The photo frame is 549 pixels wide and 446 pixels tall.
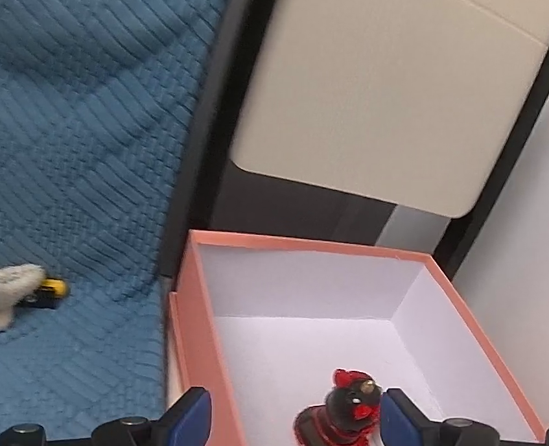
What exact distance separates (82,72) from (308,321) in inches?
16.25

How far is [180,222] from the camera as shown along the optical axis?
1.715ft

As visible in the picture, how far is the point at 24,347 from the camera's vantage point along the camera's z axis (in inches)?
17.94

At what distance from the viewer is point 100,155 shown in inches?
18.21

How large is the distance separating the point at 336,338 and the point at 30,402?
387 mm

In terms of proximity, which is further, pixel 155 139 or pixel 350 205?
pixel 350 205

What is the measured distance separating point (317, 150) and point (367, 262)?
0.557 feet

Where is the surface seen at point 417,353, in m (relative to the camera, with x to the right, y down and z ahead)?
(0.193, 0.173, 0.616)

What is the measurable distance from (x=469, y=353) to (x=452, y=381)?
0.155ft

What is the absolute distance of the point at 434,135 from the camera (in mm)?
512

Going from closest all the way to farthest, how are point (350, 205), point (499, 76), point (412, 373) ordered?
1. point (499, 76)
2. point (412, 373)
3. point (350, 205)

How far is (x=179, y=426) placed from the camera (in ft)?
0.343

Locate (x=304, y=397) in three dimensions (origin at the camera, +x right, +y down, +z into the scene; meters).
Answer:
(0.033, 0.196, 0.525)

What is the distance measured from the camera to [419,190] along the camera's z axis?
0.551m

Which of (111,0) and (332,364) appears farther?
(332,364)

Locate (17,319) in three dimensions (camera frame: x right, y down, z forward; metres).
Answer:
(-0.290, 0.099, 0.481)

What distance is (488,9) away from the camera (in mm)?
436

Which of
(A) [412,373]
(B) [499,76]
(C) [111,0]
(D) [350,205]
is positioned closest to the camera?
(C) [111,0]

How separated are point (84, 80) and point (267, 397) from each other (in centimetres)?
38.1

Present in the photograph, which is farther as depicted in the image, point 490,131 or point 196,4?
point 490,131

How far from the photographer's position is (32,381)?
42.7 cm

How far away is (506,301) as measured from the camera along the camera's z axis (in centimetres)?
65.3

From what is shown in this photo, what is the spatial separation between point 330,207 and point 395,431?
3.184 feet
